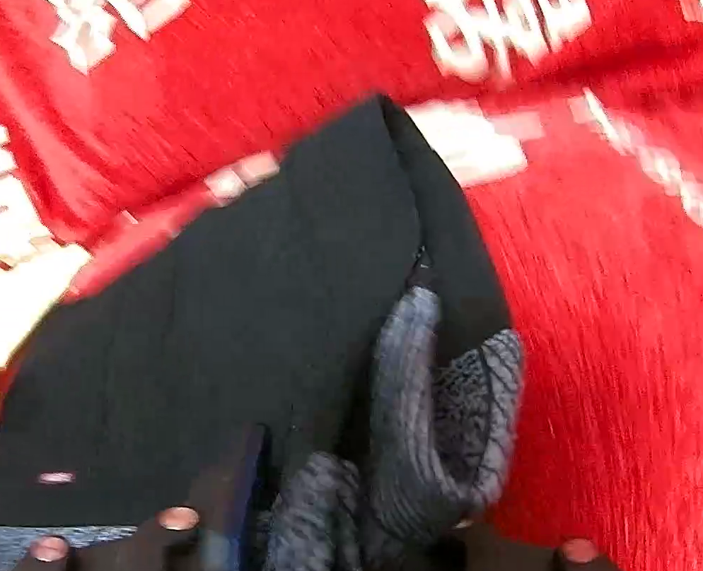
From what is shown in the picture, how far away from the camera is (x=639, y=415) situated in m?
0.135

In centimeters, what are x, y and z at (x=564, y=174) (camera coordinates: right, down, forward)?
(14.5, -7.7, 26.4)

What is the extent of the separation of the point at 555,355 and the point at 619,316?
0.039m

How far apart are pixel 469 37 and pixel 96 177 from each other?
0.497m

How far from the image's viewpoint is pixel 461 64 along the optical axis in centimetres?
39.3

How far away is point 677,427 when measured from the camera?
124 mm

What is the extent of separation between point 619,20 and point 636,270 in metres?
0.322

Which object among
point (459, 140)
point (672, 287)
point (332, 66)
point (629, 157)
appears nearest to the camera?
point (672, 287)

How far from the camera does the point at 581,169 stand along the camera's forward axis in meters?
0.265

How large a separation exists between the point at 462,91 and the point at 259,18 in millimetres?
222

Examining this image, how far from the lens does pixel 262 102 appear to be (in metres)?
0.440

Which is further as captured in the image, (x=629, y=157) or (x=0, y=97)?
(x=0, y=97)

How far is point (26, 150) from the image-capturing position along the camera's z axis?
521 mm

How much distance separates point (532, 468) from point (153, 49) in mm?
527

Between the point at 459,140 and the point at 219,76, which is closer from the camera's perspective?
the point at 459,140

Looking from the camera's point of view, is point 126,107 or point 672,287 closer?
point 672,287

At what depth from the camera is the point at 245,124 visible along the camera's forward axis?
45.9 centimetres

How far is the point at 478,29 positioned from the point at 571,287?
310 millimetres

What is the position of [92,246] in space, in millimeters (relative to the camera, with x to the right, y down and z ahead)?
(-368, -63, 543)

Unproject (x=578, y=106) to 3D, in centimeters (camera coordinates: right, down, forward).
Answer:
(22.2, -17.7, 35.7)

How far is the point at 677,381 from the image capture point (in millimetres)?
137

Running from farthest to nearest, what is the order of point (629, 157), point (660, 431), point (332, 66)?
1. point (332, 66)
2. point (629, 157)
3. point (660, 431)

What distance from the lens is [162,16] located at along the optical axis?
39.6cm
